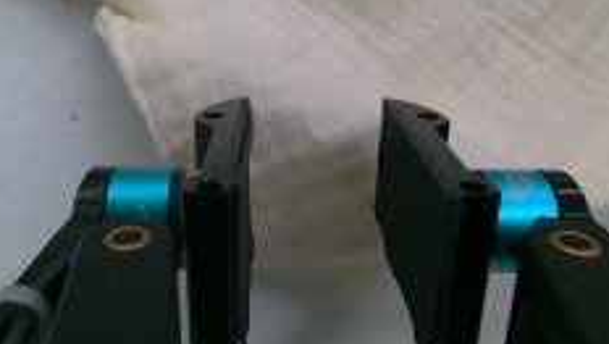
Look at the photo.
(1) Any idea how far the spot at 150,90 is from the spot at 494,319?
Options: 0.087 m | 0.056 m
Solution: 0.087 m
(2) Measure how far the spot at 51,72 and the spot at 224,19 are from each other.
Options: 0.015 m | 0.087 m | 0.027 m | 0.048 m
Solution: 0.048 m
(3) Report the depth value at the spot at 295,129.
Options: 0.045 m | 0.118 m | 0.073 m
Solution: 0.118 m
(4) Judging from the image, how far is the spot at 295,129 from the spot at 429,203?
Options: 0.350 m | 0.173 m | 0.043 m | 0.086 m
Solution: 0.043 m
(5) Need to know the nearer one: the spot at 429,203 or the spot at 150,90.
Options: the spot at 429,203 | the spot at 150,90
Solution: the spot at 429,203
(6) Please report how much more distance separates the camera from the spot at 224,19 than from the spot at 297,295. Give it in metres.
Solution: 0.022 m
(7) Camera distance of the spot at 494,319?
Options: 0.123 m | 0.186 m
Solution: 0.123 m
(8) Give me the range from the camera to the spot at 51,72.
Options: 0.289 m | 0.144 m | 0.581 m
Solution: 0.144 m
